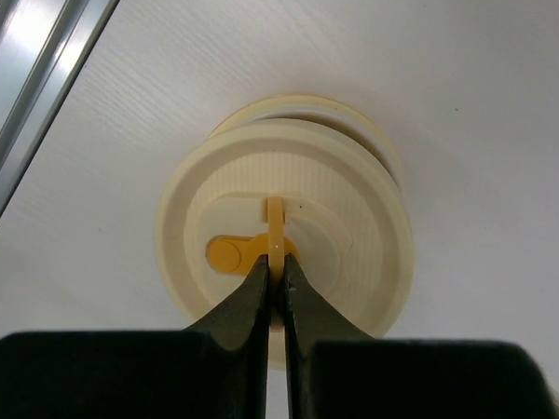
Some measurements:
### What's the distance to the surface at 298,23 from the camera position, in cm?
About 20.1 centimeters.

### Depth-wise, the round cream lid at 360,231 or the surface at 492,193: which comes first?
Going with the round cream lid at 360,231.

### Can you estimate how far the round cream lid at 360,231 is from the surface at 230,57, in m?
Roughly 0.127 meters in a straight line.

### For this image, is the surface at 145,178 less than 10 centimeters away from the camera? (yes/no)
no

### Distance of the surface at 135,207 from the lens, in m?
Roughly 0.244 meters.

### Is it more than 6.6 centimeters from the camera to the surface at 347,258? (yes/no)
yes

